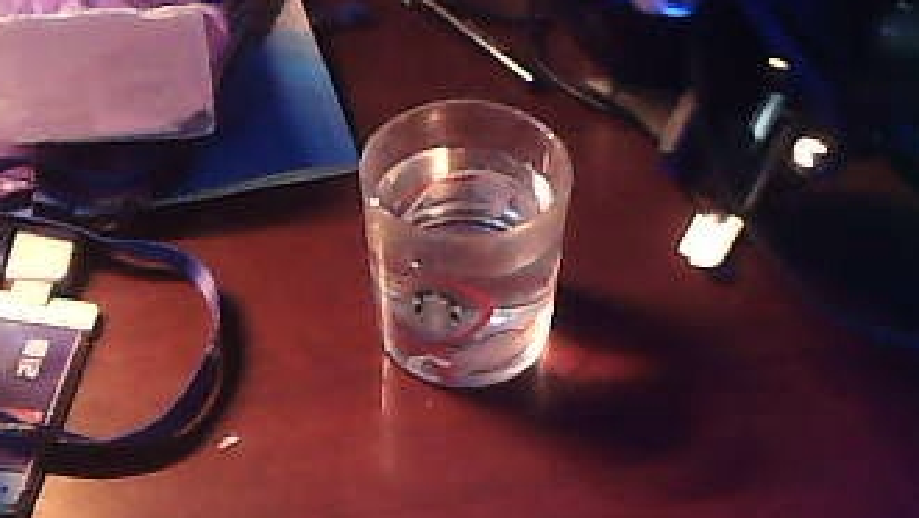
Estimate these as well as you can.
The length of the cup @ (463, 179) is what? 0.112 m, roughly.
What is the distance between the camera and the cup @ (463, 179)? I'd say 0.487 m.
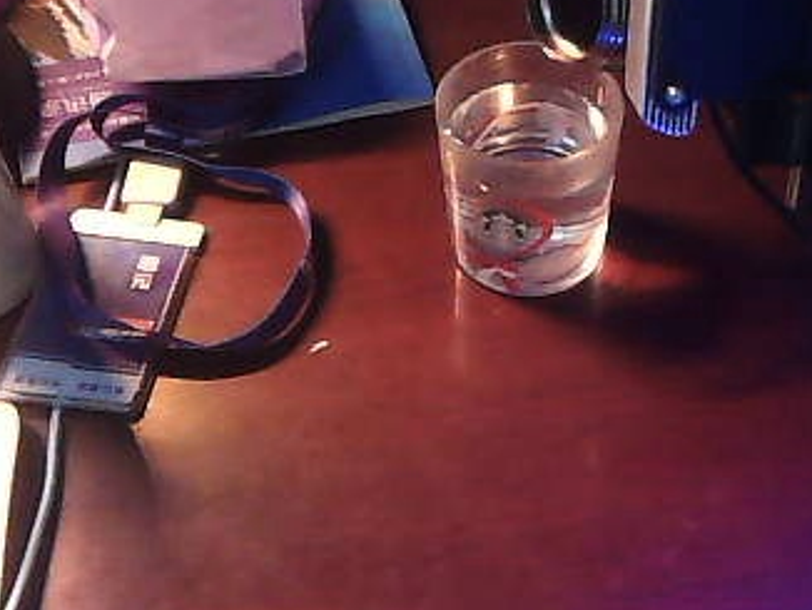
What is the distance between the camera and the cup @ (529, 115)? I'd say 0.491 m.
